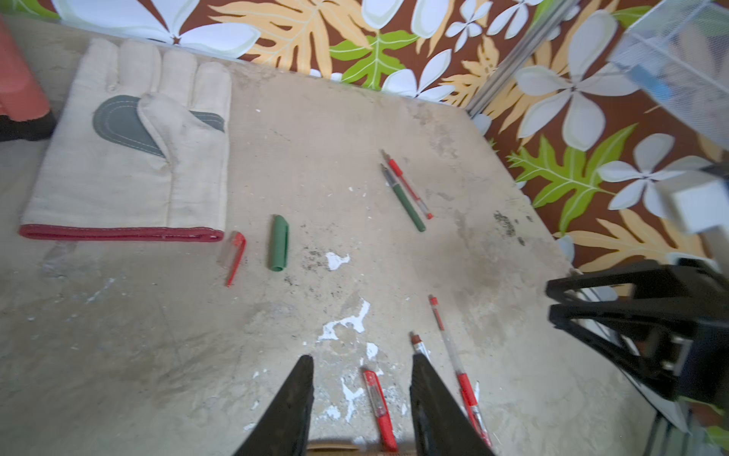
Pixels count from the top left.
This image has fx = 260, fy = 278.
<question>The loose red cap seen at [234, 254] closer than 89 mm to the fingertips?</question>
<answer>No</answer>
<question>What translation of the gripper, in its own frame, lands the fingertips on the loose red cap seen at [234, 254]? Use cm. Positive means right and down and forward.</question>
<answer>-12.4, 4.8, 14.7</answer>
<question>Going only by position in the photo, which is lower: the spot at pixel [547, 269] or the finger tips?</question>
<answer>The finger tips</answer>
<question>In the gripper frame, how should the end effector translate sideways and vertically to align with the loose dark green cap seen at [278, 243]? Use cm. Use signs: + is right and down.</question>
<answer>-8.7, 4.6</answer>
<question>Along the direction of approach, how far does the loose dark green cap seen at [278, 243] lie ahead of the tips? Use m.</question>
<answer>0.165</answer>
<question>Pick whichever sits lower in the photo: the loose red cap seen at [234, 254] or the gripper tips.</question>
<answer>The gripper tips</answer>
